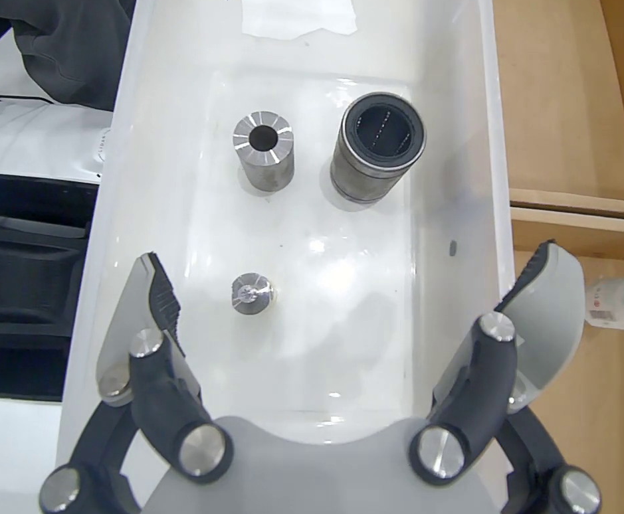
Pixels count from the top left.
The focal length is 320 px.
**Question:** Give me the range from the camera to the slotted metal sleeve near <263, 152>.
**Answer:** The slotted metal sleeve near <263, 152> sits 19.7 centimetres from the camera.

**Question:** What's the z-distance of the surface at <10, 232> from the camera?
**Answer:** Looking through the camera, the surface at <10, 232> is about 52.3 centimetres away.

**Question:** Would the surface at <285, 54> be more than 60 centimetres from the camera in this shot?
**Answer:** no

**Question:** how about the surface at <86, 198>, is it farther than 100 centimetres from the camera
**Answer:** no

**Question:** At what distance from the camera does the surface at <103, 32> appear?
**Answer:** Judging by eye, the surface at <103, 32> is 42.5 centimetres from the camera.

**Question:** What depth would a depth sensor at the camera report for the surface at <6, 190>?
**Answer:** Looking through the camera, the surface at <6, 190> is about 49.9 centimetres away.

**Question:** What's the distance to the surface at <46, 155> from the camera position?
**Answer:** From where the picture was taken, the surface at <46, 155> is about 47.5 centimetres away.

**Question:** Estimate the camera's range to the surface at <277, 35>.
**Answer:** The distance between the lens and the surface at <277, 35> is 21.9 centimetres.

